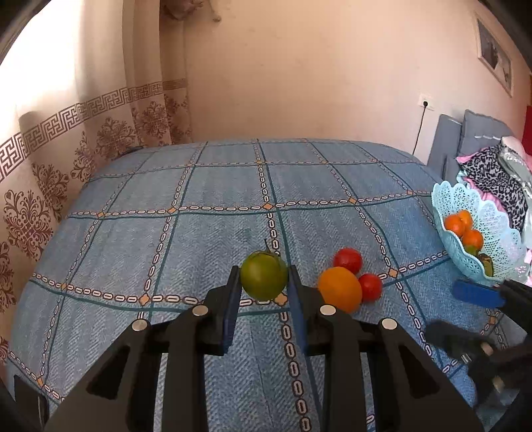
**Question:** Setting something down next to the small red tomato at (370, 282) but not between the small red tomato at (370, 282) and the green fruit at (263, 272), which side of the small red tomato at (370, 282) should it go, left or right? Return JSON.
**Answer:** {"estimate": "right"}

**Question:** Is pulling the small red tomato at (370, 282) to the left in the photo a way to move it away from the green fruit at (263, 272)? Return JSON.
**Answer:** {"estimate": "no"}

